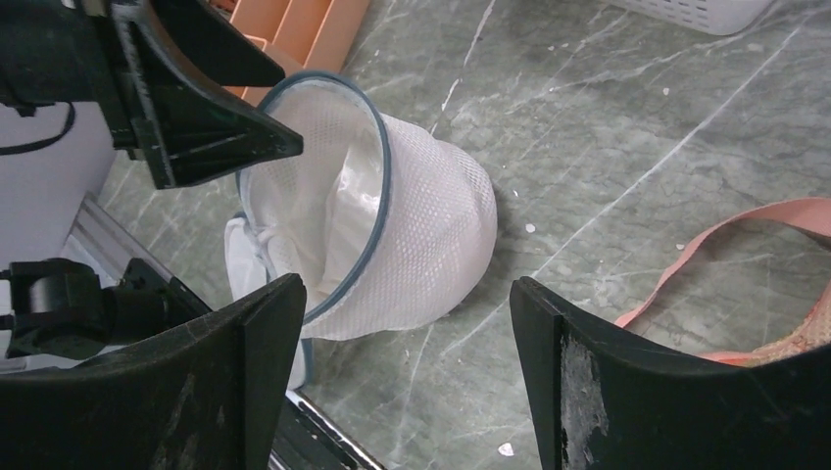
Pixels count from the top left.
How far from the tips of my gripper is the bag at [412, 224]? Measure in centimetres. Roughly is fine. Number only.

9

